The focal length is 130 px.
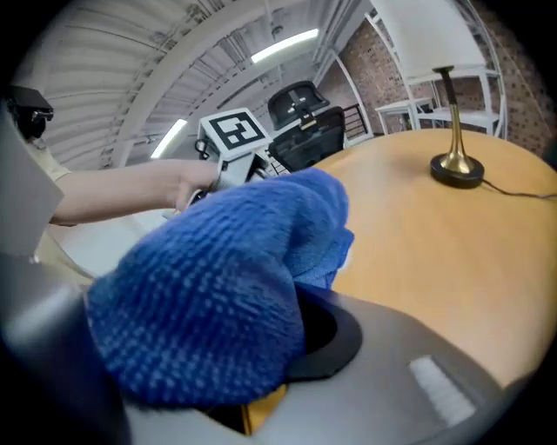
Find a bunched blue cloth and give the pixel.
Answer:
(218, 288)

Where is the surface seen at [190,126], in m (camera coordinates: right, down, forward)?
(-2.356, -2.426, 2.633)

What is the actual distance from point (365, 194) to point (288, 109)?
0.610m

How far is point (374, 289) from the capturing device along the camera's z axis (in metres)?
0.130

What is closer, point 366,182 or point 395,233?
point 395,233

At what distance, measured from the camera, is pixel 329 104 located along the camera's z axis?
0.546 metres

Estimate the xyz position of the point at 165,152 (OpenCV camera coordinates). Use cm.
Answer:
(-321.9, -186.8, 278.2)

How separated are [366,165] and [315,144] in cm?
48.8

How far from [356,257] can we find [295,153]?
0.752 meters

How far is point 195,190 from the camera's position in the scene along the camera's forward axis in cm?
13.2

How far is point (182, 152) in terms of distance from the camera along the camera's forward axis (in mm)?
3302

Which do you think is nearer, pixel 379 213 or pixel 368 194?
pixel 379 213

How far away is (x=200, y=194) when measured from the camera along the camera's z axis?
12.9 centimetres

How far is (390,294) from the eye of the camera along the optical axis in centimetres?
11.5

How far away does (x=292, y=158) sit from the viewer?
79.7cm

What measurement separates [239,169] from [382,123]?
2775mm

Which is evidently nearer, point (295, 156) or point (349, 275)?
point (349, 275)

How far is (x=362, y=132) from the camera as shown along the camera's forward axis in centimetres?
262.6
